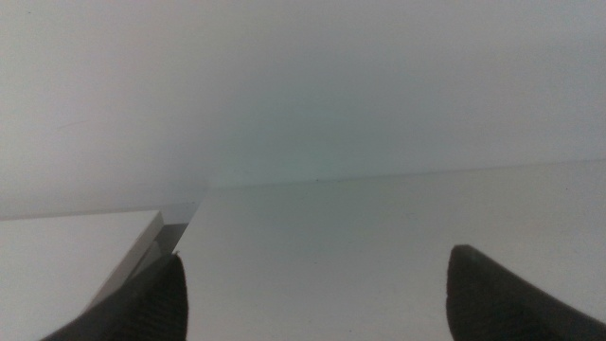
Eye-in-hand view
Input: Seen from the camera, which is farther off, the surface at column 488, row 47 or the surface at column 415, row 322?
Output: the surface at column 488, row 47
Input: distance from camera to the surface at column 315, row 35 in inches? Round it.
Output: ~23 inches
Input: Which is closer: the surface at column 414, row 98, the surface at column 543, row 281?
Output: the surface at column 543, row 281
Input: What's the z-distance of the surface at column 462, row 144 from the camera in inches? Round it.
Output: ~25 inches
Input: What's the as-the-crow-flies distance from the surface at column 462, row 144 to the surface at column 543, row 281 in inches? Round it.
Output: ~11 inches
Input: Is the surface at column 417, row 62 less than 57 inches away from where the picture was taken? Yes or no?
Output: yes
Input: Report the point-to-point distance between the surface at column 417, row 62 and the surface at column 488, row 47. Use inches. Round it.
Output: ~4 inches
